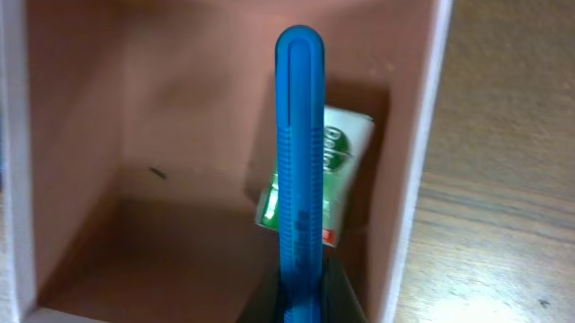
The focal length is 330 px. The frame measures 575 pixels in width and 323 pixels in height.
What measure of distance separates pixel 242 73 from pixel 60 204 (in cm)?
14.0

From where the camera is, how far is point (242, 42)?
225mm

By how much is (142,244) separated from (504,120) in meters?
0.278

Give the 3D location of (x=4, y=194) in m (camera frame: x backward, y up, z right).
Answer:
(-0.271, -0.028, -0.236)

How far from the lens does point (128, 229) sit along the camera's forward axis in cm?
26.0

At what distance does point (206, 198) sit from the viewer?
248 millimetres

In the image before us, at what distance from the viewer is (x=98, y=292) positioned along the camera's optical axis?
0.209m

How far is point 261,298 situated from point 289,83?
1.83 inches

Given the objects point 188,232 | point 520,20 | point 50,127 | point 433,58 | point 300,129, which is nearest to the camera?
point 300,129

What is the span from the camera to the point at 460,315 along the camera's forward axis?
0.238 metres

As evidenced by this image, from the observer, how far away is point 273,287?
75mm

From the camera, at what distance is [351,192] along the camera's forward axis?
231 millimetres

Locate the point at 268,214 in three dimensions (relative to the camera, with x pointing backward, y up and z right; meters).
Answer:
(-0.217, -0.035, -0.013)

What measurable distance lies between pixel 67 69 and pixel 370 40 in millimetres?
184

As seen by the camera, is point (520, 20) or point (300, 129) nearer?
point (300, 129)

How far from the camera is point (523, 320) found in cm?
23.3

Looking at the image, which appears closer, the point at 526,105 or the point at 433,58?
the point at 433,58

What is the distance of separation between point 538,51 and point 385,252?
0.164 metres

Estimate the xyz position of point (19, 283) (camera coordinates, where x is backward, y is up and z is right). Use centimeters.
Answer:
(-17.5, -6.5, -14.4)

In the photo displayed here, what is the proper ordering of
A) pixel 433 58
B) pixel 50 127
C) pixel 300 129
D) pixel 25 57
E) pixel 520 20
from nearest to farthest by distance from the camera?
pixel 300 129 → pixel 433 58 → pixel 25 57 → pixel 50 127 → pixel 520 20

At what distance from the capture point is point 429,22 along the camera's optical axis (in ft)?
0.422

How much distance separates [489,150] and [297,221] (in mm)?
195

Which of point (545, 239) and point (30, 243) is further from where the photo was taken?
point (545, 239)
